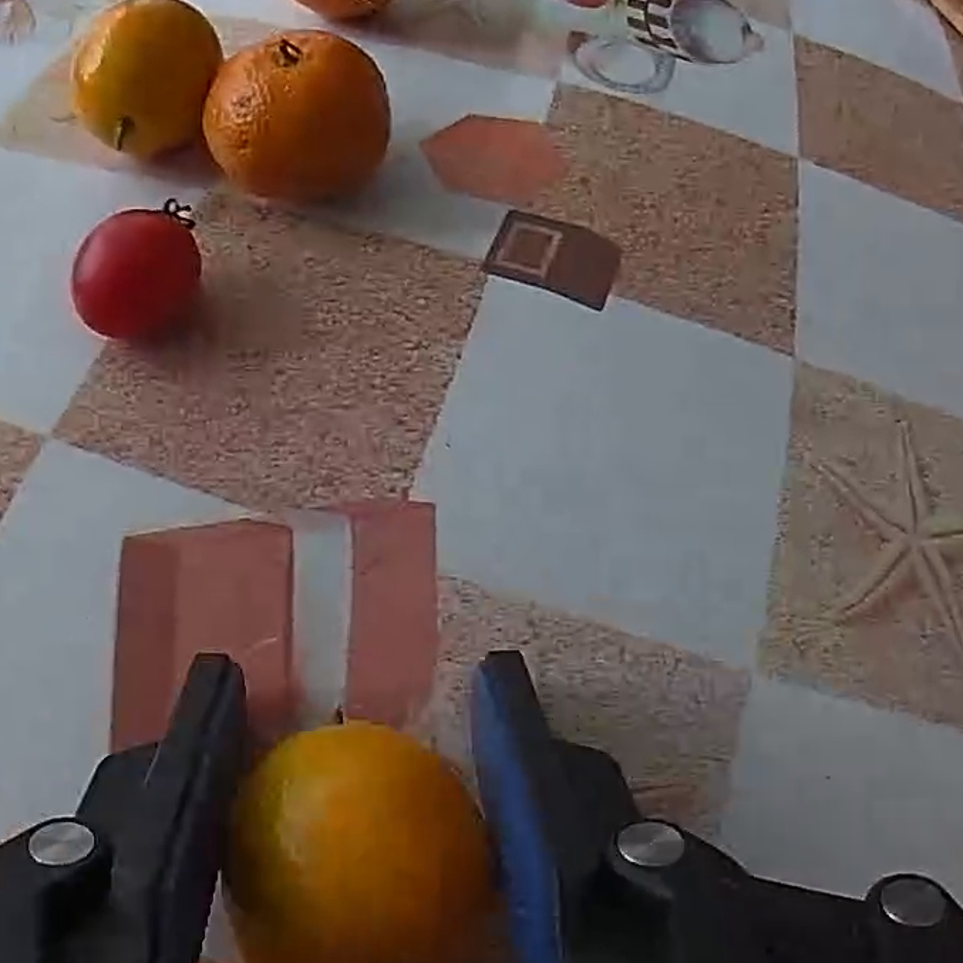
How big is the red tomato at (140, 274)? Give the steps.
True size ≈ 2.4 cm
Endpoints: (71, 288), (201, 262)
Size in pixels = √((201 - 71)² + (288 - 262)²) = 133 px
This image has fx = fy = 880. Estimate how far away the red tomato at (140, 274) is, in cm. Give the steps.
Depth = focal length × true size / size in pixels = 880 × 2.4 / 133 = 15.9 cm
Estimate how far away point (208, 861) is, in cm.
8.7
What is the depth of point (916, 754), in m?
0.119
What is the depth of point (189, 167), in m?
0.185
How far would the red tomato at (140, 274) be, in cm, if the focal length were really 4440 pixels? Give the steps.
Depth = focal length × true size / size in pixels = 4440 × 2.4 / 133 = 80.1 cm
